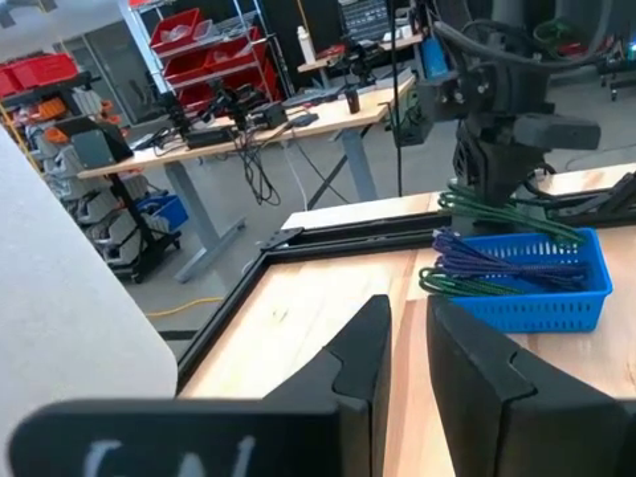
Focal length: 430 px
How much do the fingers need to go left or right to get in line with the blue basket @ [541, 312]?
(a) 6 in right
(b) 6 in left
(a)
The blue basket @ [541, 312]: still ahead of the fingertips after they advance 6 in in the direction they face?
(a) No
(b) Yes
(b)
